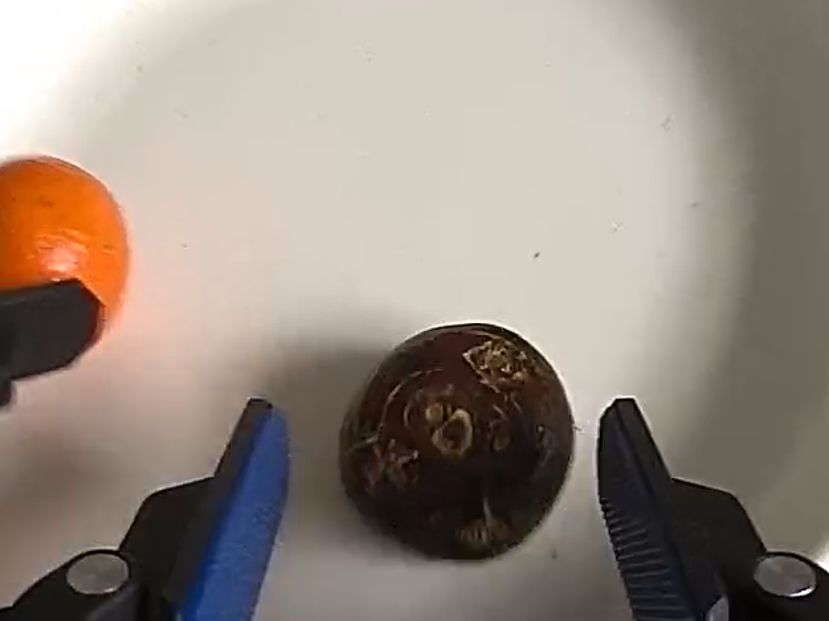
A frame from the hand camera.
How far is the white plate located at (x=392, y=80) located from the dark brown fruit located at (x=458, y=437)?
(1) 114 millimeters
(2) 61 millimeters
1
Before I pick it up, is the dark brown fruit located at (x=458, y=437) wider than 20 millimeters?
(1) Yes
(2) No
1
